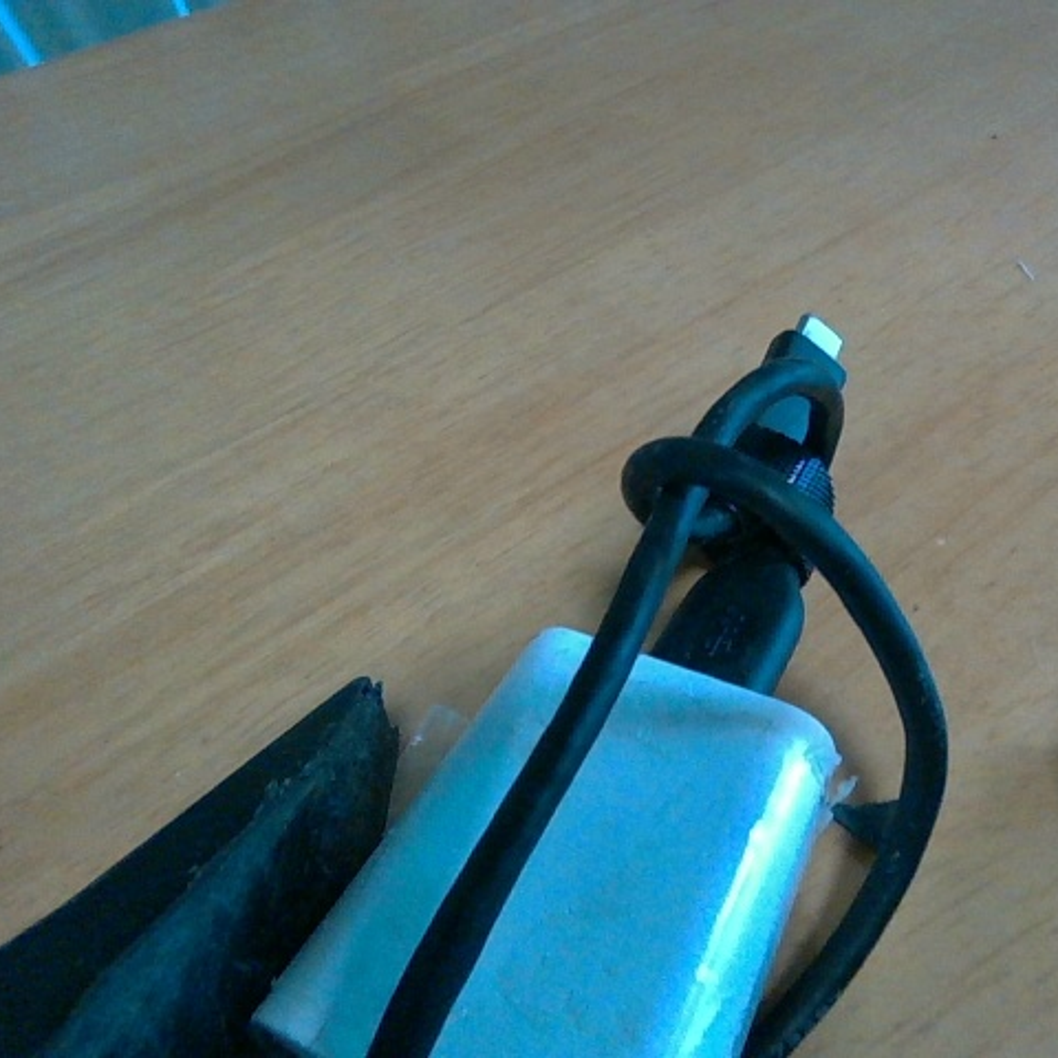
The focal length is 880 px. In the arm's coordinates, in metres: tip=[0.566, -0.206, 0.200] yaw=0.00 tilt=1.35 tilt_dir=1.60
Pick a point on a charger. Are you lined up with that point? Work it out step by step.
Charger: at (653, 882)
Spot straight below the gripper: (729, 726)
Offset right in the picture ≈ -0.008 m
Offset up in the picture ≈ -0.022 m
Picture right, in the arm's axes = (cos(yaw), sin(yaw)) = (cos(0.00), sin(0.00)) = (1.000, 0.000)
Picture up, in the arm's axes = (-sin(yaw), cos(yaw)) = (0.000, 1.000)
Move = offset right × picture right + offset up × picture up = -0.008 × (1.000, 0.000) + (-0.022) × (0.000, 1.000) = (-0.008, -0.022) m
New position = tip + move = (0.566, -0.206) + (-0.008, -0.022) = (0.558, -0.228) m
Length of the move = √((-0.008)² + (-0.022)²) = 0.023 m
Lined up (within 0.02 m)? 0.023 ≥ 0.02, so no
